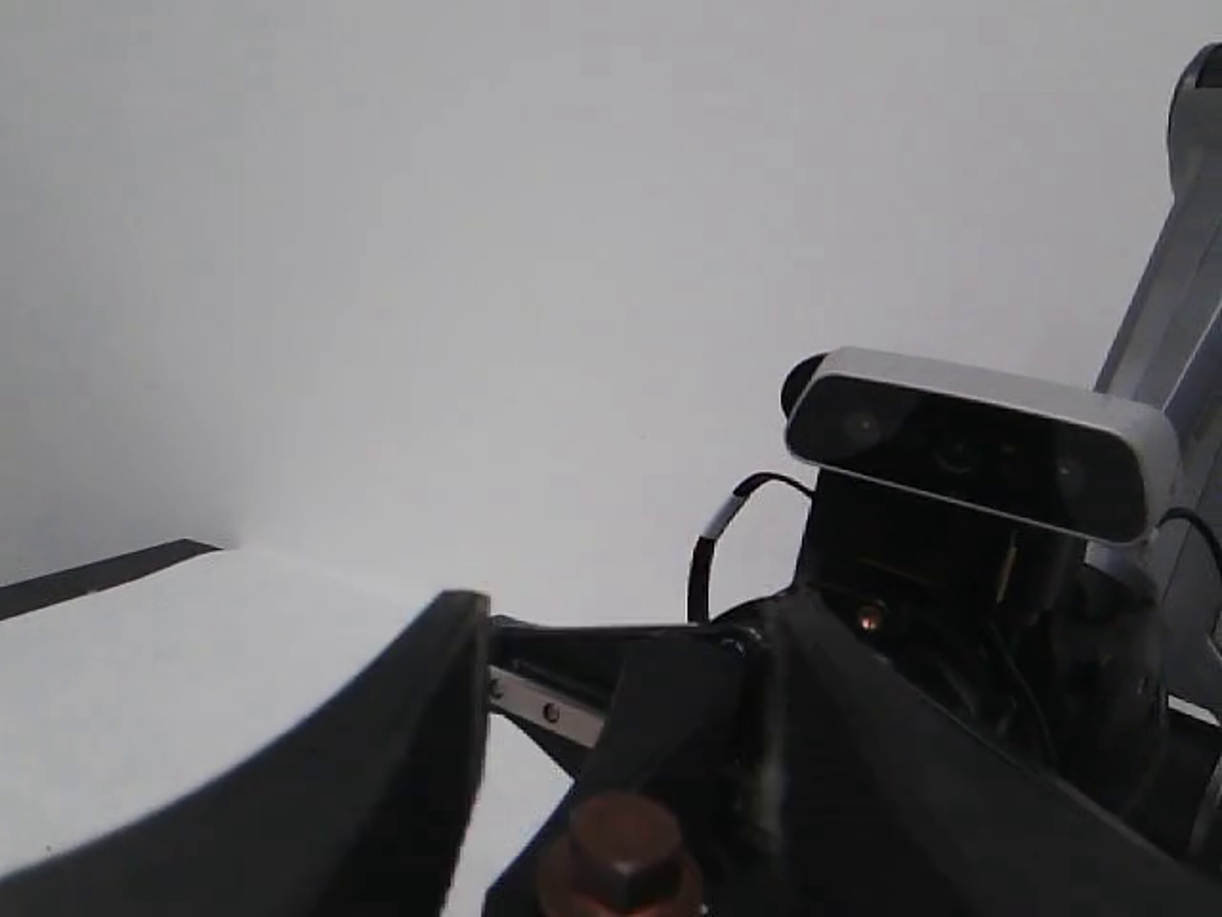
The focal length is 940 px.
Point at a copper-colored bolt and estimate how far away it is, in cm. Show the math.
Pixel: (621, 864)
Endpoints: (545, 853), (686, 853)
Apparent span = 686 - 545 = 141 px
Physical span ≈ 1.9 cm
Depth = focal length * physical span / apparent span = 940 * 1.9 / 141 = 12.7 cm
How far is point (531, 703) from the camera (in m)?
0.206
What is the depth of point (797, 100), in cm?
69.2
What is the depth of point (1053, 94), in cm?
63.9
